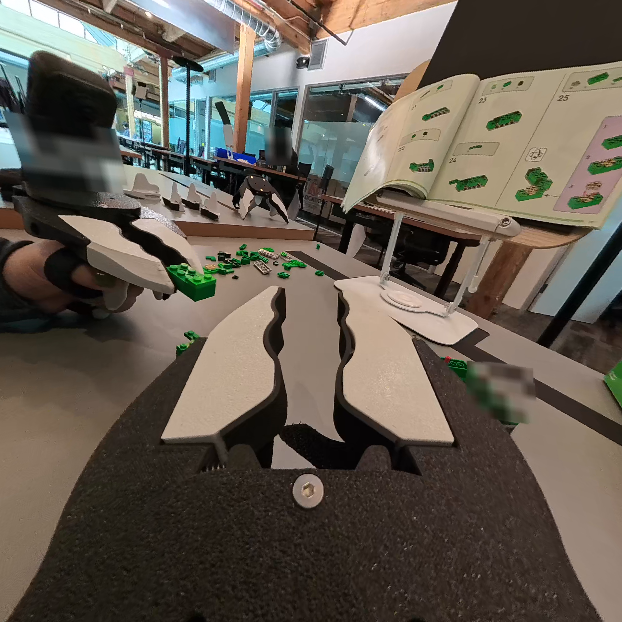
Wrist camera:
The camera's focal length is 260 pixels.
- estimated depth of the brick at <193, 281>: 16.5 cm
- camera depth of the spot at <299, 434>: 18.8 cm
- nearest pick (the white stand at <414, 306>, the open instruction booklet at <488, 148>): the open instruction booklet
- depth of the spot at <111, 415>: 17.1 cm
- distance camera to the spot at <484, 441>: 6.2 cm
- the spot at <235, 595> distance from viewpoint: 3.8 cm
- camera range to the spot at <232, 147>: 337.0 cm
